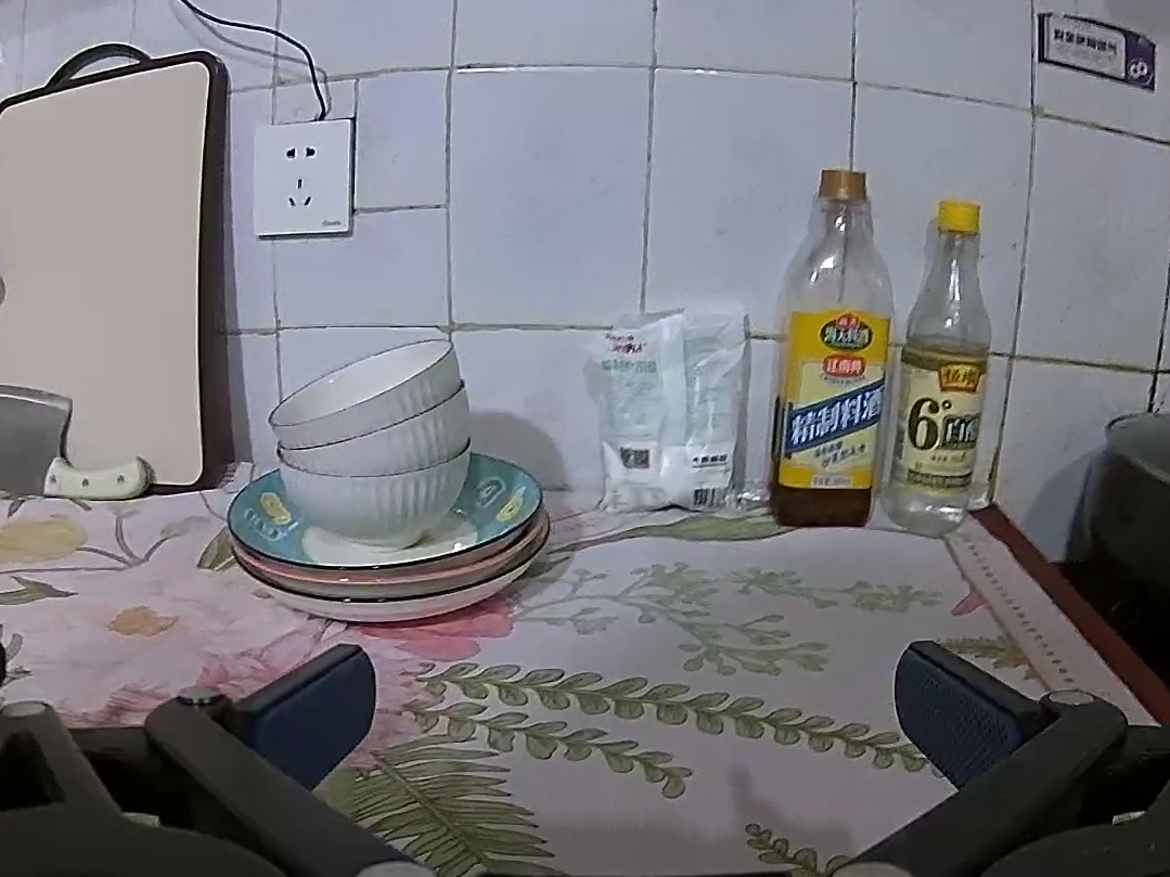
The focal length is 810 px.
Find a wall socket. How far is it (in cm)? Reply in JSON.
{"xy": [305, 165], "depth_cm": 57.1}
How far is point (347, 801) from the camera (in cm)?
30.0
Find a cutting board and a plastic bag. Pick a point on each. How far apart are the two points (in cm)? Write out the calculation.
Cutting board: pixel (105, 169), depth ≈ 54.8 cm
Plastic bag: pixel (666, 375), depth ≈ 59.1 cm
Gap across the image ≈ 50.7 cm
Depth gap = 59.1 - 54.8 = 4.3 cm
Distance = sqrt(gap across the image^2 + depth gap^2) = sqrt(50.7^2 + 4.3^2) = 50.9 cm
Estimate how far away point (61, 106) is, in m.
0.534
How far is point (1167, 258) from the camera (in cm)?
57.2
